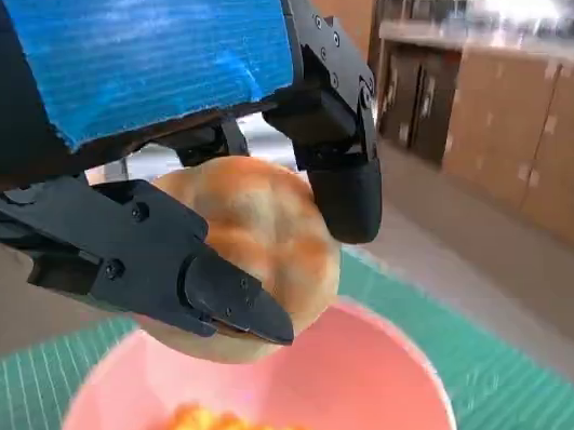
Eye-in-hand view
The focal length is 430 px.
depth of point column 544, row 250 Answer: Approximately 196.1 centimeters.
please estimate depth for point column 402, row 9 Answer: It's about 290.7 centimeters away.
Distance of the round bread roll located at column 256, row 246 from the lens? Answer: Close to 14.7 centimeters.
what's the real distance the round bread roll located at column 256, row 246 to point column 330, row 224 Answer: They're about 3.2 centimeters apart.
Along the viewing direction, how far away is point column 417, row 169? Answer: 295.0 centimeters from the camera.
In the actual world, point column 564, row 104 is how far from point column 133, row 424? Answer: Around 227.6 centimeters.
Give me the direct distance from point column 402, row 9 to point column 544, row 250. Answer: Approximately 191.3 centimeters.
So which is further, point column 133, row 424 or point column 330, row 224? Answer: I think point column 133, row 424.
